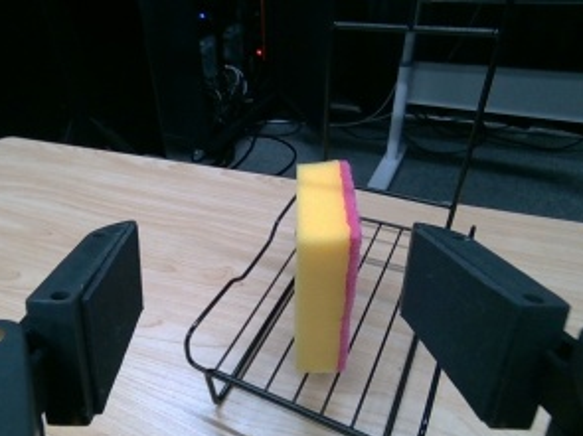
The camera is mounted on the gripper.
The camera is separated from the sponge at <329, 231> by 8 inches.
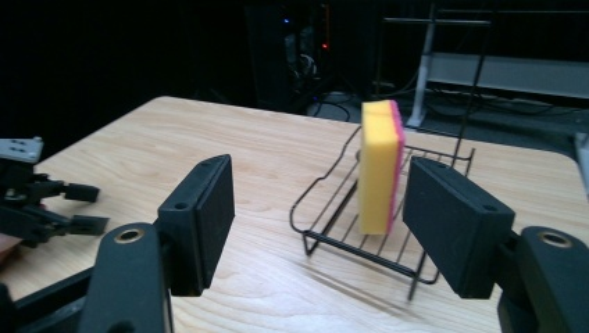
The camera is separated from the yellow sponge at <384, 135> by 9 inches.
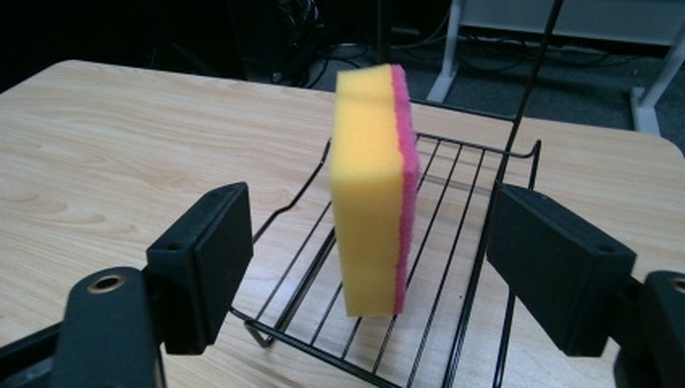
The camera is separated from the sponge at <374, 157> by 5 inches.
